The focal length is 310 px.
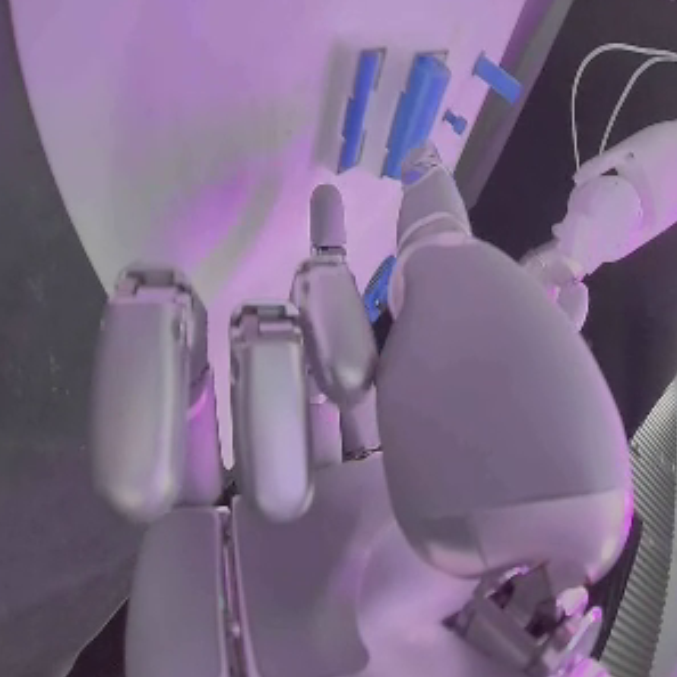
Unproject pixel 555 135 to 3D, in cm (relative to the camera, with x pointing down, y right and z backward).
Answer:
(-38.3, 51.8, -54.6)

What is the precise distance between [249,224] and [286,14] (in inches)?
3.06

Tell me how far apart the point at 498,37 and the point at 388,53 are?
7.92 inches

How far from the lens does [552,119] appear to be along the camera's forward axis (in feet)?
1.742

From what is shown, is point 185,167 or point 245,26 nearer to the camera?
point 245,26

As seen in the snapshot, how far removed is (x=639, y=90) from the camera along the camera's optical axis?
1.147 ft

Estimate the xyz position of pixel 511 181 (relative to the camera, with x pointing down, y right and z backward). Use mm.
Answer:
(-337, 469, -697)

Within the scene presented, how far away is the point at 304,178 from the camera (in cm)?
15.1

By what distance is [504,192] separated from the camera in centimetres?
73.1

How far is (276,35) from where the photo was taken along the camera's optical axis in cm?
8.5

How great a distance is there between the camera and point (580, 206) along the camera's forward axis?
0.905ft

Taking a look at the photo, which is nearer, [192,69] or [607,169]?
[192,69]

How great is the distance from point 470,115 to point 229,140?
0.955 feet

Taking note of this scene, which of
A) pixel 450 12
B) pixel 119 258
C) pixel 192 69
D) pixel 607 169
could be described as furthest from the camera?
pixel 607 169

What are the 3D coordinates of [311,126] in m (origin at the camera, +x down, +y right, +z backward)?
(-0.078, -0.015, -0.129)

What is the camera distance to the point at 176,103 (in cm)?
7.8

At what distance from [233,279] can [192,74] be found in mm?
90

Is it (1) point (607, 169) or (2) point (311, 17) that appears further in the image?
(1) point (607, 169)

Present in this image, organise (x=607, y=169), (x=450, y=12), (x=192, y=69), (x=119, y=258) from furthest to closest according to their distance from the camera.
(x=607, y=169)
(x=450, y=12)
(x=119, y=258)
(x=192, y=69)

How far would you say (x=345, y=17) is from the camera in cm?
9.8

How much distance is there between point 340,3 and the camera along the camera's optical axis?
0.300ft

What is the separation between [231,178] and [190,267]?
0.118 feet

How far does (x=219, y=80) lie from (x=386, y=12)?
0.087m
